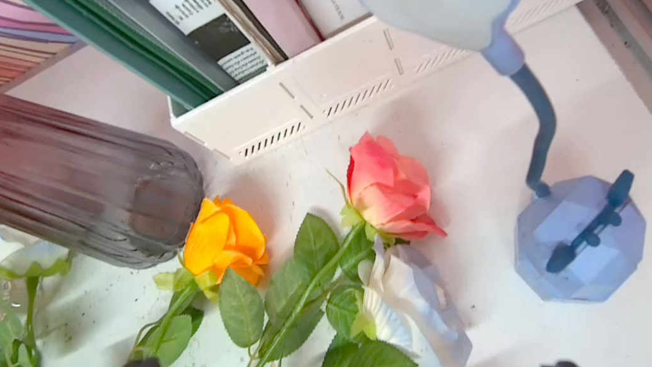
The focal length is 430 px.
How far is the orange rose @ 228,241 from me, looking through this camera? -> That's 31.6 cm.
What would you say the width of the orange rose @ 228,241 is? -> I'd estimate 5.8 cm.
